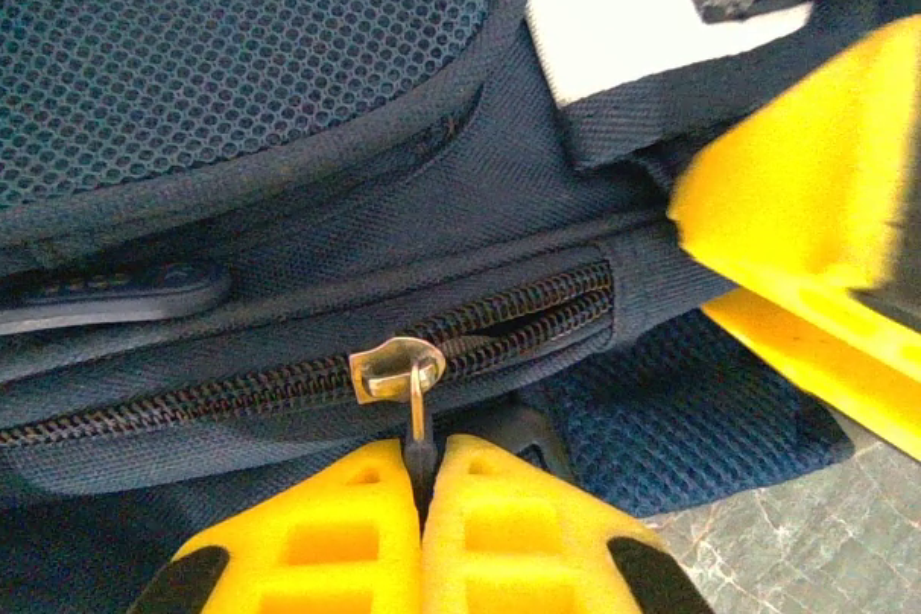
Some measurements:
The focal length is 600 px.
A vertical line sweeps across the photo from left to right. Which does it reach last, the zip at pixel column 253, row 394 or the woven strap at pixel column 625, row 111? the woven strap
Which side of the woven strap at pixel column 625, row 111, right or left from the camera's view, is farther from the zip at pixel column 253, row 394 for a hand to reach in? right
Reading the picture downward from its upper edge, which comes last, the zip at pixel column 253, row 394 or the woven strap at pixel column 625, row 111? the zip
